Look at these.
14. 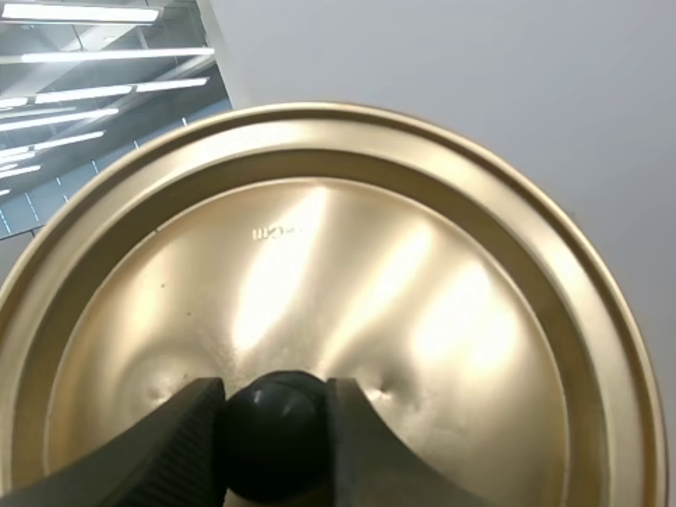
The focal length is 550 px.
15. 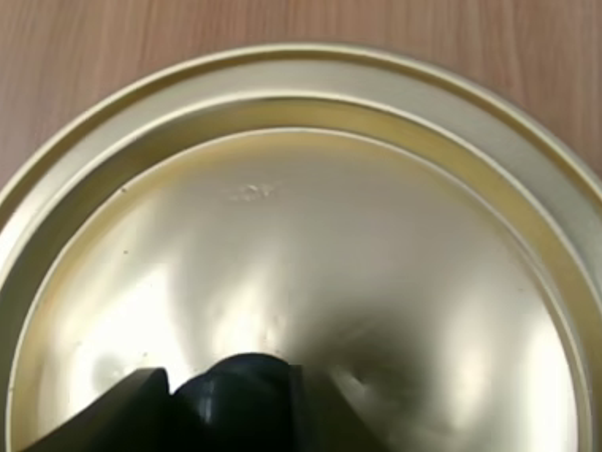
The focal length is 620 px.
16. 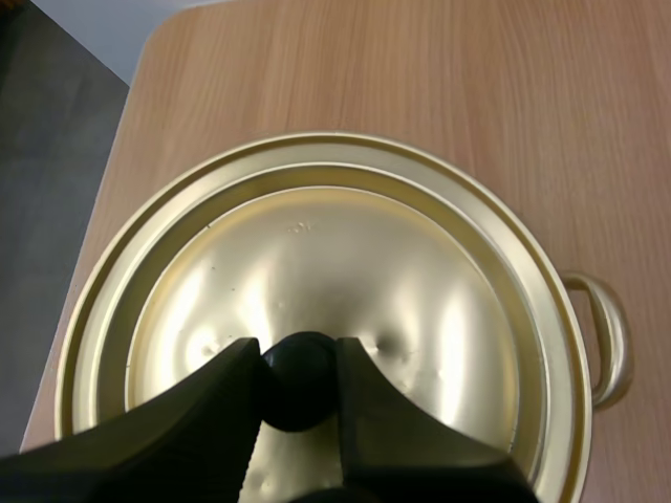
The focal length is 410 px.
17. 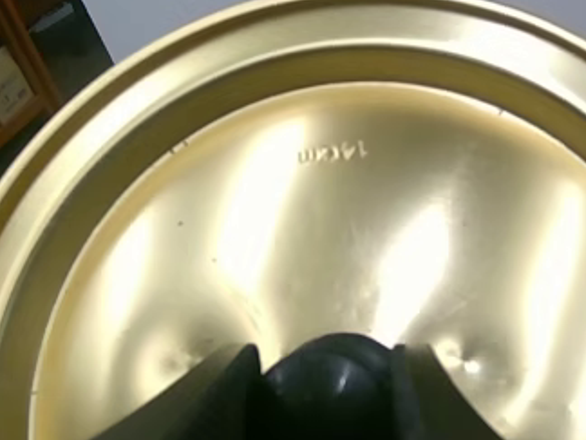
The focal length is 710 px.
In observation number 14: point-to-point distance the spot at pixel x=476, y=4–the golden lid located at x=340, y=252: 49.4cm
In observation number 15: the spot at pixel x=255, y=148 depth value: 14.5cm
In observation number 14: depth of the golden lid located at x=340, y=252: 15.1cm
